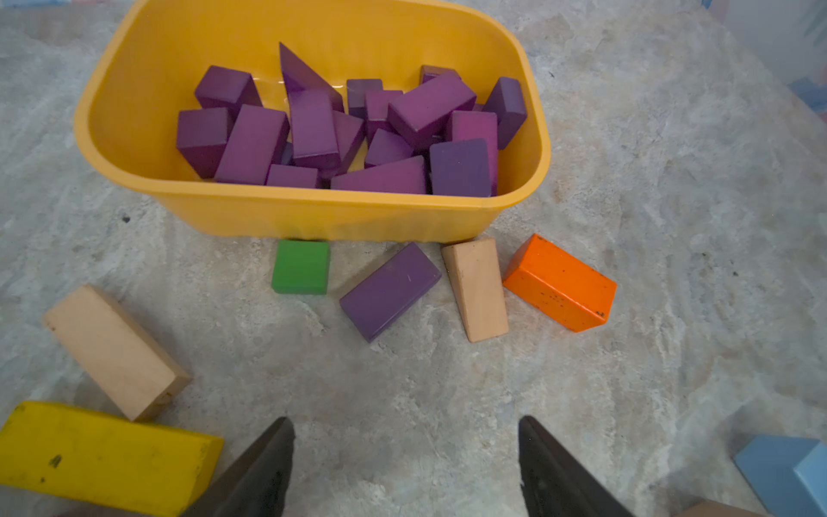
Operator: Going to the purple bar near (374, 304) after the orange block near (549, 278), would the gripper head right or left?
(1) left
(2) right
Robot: 1
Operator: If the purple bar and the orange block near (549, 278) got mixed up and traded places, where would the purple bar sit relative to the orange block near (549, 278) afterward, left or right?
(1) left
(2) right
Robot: 2
